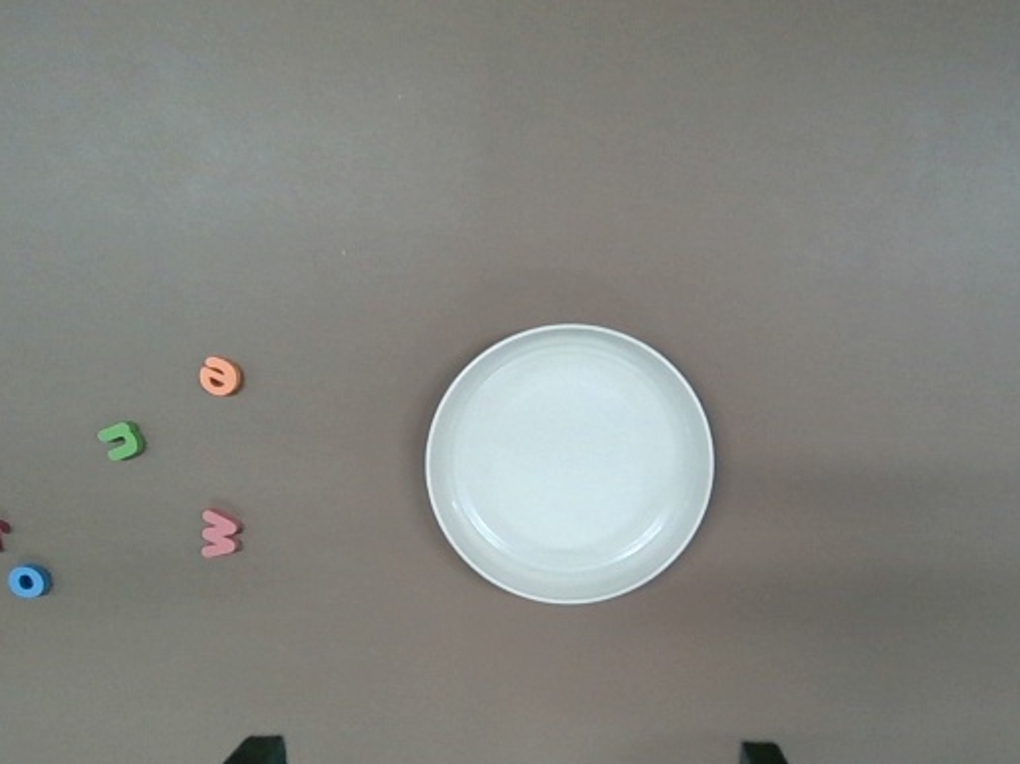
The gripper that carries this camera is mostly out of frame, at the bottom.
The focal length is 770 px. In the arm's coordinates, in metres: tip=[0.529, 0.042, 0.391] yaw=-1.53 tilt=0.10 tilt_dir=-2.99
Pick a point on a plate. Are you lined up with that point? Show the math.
Plate: at (568, 457)
Where the gripper would land: (542, 443)
Error right in the picture ≈ 0.018 m
Error up in the picture ≈ -0.011 m
Picture right, in the arm's axes = (cos(yaw), sin(yaw)) = (cos(-1.53), sin(-1.53)) = (0.041, -0.999)
Picture up, in the arm's axes = (-sin(yaw), cos(yaw)) = (0.999, 0.041)
Move = error right × picture right + error up × picture up = 0.018 × (0.041, -0.999) + (-0.011) × (0.999, 0.041) = (-0.010, -0.018) m
Goal = tip + move = (0.529, 0.042) + (-0.010, -0.018) = (0.519, 0.024) m
Distance to move = √((-0.010)² + (-0.018)²) = 0.021 m
Lined up (within 0.02 m)? 0.021 ≥ 0.02, so no
